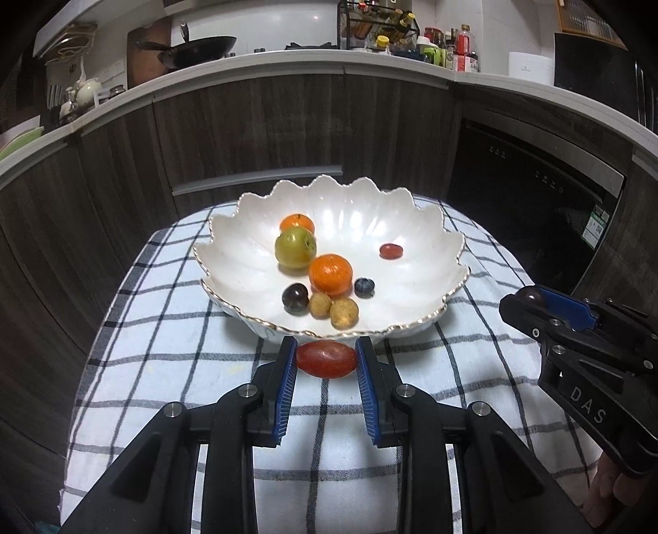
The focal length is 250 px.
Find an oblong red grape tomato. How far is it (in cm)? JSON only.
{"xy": [327, 358], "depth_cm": 11.0}
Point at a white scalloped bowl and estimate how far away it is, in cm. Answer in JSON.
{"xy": [432, 230], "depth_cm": 28.5}
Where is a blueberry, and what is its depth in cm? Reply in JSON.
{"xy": [364, 286], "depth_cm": 25.6}
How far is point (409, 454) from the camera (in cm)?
5.0
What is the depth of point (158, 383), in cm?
18.4
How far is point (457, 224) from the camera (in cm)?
37.8
